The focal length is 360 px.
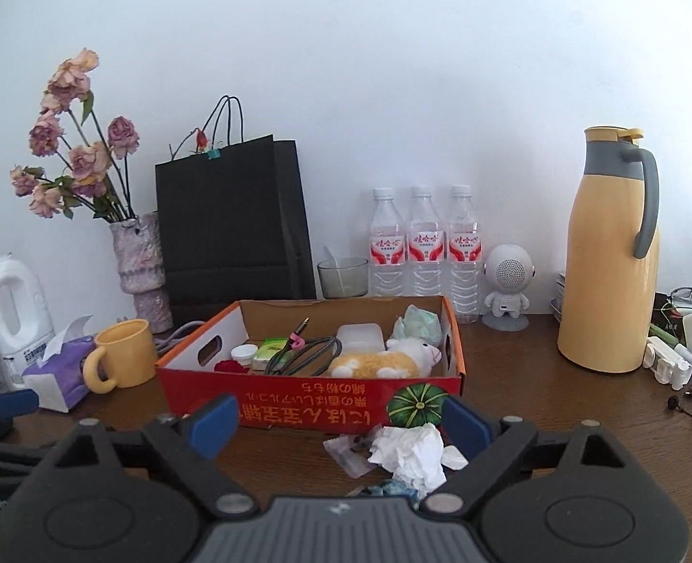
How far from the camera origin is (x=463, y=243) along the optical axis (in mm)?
546

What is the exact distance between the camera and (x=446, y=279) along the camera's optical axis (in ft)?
1.89

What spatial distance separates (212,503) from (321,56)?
26.54 inches

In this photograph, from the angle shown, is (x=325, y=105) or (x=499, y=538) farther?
(x=325, y=105)

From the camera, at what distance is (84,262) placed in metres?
0.79

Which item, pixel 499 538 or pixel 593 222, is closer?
pixel 499 538

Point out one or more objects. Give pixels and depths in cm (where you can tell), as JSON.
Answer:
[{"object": "small white jar", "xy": [243, 353], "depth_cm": 50.6}, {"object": "yellow thermos jug", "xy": [608, 255], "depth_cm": 35.0}, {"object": "white detergent bottle", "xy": [18, 308]}, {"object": "black paper bag", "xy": [228, 227], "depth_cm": 56.0}, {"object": "yellow-and-white plush toy", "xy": [387, 361], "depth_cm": 36.0}, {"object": "crumpled white tissue", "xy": [409, 455], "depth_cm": 25.9}]

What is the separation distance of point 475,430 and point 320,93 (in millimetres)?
618

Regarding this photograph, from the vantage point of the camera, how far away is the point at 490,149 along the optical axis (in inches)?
21.49

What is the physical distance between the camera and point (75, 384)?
1.308 ft

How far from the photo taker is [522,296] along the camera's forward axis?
552 millimetres

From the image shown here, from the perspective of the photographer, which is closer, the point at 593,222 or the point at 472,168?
the point at 593,222

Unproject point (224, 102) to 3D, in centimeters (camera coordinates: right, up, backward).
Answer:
(-23.1, 35.1, -60.1)

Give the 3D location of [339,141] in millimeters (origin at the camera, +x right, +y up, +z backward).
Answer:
(-10, 247, -595)

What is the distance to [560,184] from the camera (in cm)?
53.2

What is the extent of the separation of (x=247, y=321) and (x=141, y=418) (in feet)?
0.81

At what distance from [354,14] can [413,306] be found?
1.740 feet

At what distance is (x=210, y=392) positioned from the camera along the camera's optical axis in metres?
0.35
